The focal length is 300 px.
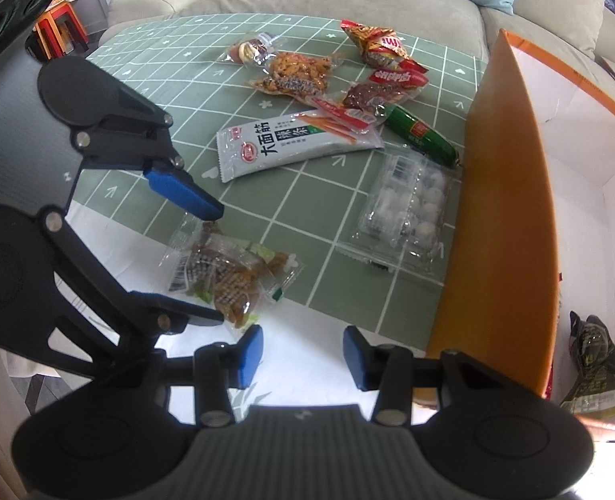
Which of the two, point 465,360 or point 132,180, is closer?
point 465,360

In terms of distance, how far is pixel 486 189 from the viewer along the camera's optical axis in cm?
16.9

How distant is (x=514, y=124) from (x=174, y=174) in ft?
0.640

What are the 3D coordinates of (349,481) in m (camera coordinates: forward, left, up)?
(0.038, -0.007, -0.038)

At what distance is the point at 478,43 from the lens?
40.0 centimetres

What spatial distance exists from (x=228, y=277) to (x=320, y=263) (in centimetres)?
6.2

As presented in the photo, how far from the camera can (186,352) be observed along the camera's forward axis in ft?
0.573

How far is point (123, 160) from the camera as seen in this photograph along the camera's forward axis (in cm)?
11.5

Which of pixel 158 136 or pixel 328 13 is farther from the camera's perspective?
pixel 328 13

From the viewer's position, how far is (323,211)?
0.218m

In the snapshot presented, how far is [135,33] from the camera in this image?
444 millimetres

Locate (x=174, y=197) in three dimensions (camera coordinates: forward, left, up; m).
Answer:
(0.155, 0.074, 0.030)

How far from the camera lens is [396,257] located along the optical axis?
200 millimetres

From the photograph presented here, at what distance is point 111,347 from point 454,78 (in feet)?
1.402

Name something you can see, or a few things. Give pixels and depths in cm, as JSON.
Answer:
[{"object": "worktop", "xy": [156, 44], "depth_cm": 38.8}]

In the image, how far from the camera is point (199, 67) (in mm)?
324

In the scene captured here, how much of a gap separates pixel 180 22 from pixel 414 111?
0.510 meters

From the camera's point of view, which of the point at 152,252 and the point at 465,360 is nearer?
the point at 465,360
